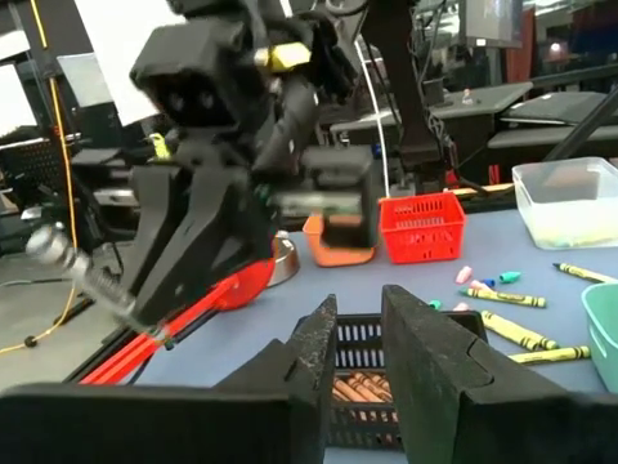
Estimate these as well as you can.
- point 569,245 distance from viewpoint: 523mm.
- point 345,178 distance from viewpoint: 207mm.
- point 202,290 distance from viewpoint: 202mm.
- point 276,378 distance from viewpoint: 62mm.
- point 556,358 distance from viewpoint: 337mm.
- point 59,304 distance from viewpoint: 2793mm.
